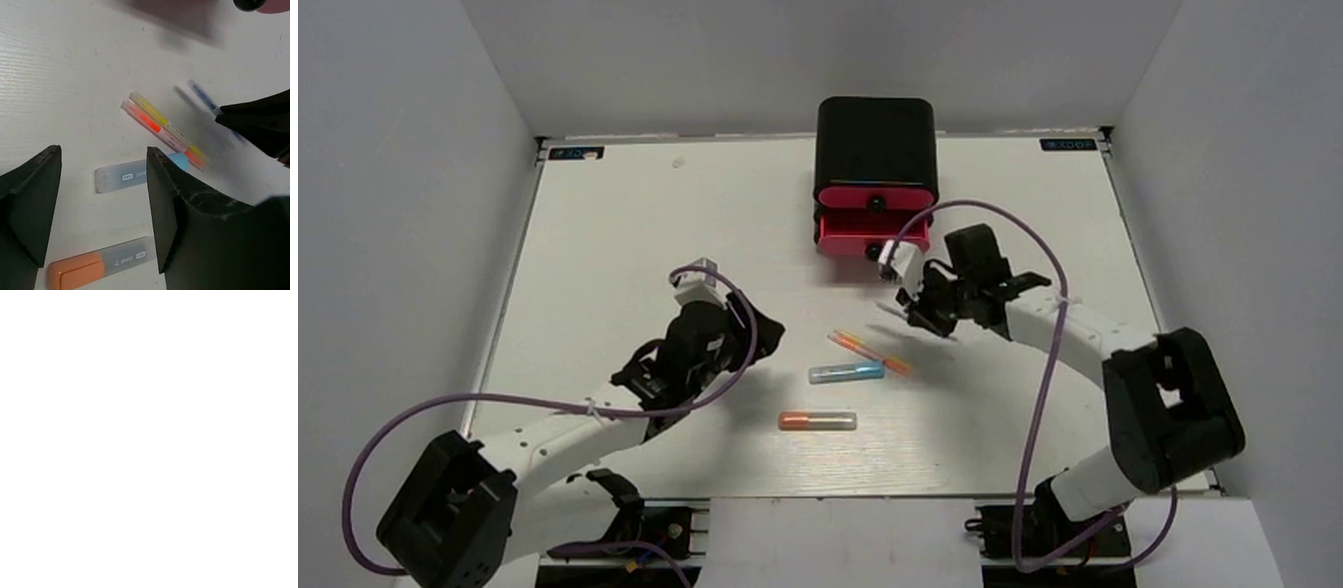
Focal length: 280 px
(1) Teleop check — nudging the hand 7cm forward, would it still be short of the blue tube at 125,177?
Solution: No
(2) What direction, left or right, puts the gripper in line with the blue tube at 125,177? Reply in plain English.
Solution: From what I can see, right.
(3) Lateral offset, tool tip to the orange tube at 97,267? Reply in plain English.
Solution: It's 0.8cm to the left.
